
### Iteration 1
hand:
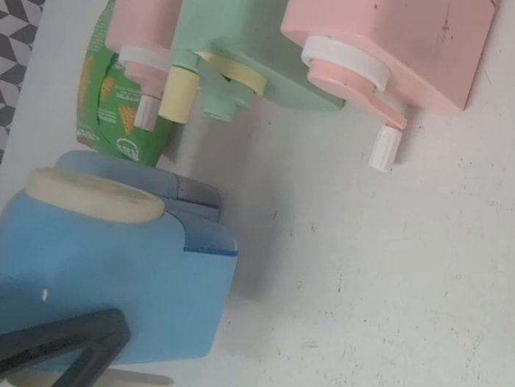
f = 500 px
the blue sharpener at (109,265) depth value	0.235 m.
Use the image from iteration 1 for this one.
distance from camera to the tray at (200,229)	0.263 m.

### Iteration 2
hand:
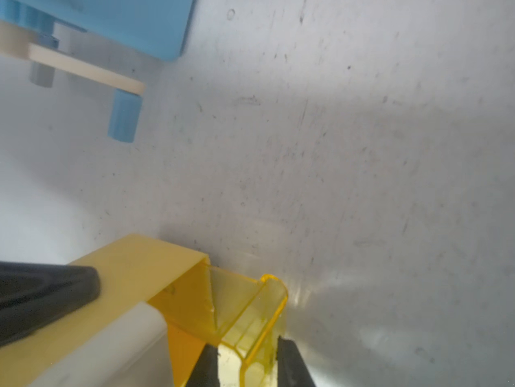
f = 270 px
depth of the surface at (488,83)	0.078 m.
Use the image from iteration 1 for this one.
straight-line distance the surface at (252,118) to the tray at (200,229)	0.091 m.

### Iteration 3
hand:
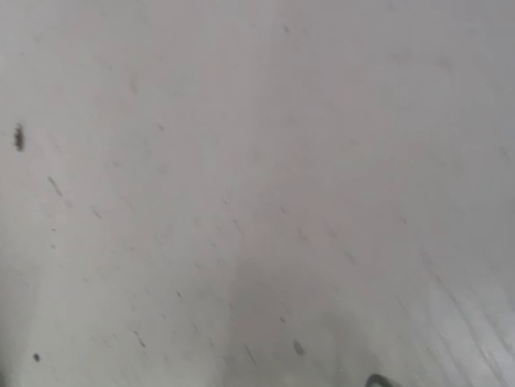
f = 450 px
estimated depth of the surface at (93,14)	0.118 m.
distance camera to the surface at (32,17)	0.118 m.

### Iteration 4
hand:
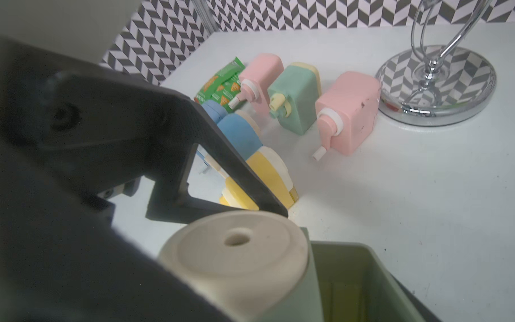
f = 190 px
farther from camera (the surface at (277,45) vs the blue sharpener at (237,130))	The surface at (277,45).
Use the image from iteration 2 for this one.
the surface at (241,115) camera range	0.107 m.
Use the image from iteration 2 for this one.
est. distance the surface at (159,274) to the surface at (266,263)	0.043 m.

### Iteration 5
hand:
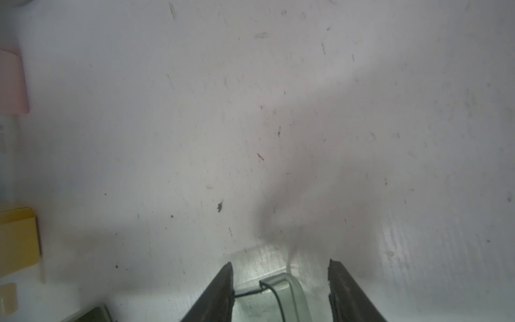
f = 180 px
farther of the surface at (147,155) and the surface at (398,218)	The surface at (147,155).
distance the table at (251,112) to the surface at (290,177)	0.043 m.

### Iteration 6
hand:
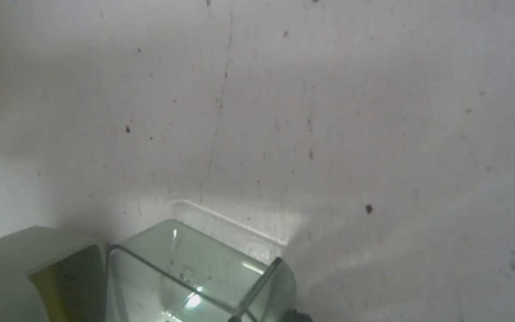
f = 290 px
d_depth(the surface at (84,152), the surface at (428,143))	0.050 m.
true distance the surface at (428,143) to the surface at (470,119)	0.010 m.
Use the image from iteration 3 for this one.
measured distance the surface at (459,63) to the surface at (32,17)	0.106 m.
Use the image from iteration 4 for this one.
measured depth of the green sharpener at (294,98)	0.254 m.
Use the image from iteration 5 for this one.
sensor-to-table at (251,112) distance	0.108 m.
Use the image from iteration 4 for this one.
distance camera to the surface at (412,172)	0.229 m.
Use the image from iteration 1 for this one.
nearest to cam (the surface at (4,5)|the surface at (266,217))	The surface at (266,217).
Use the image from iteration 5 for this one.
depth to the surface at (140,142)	0.134 m.
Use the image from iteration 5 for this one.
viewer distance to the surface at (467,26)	0.078 m.
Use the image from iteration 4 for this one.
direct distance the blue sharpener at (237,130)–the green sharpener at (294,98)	0.086 m.
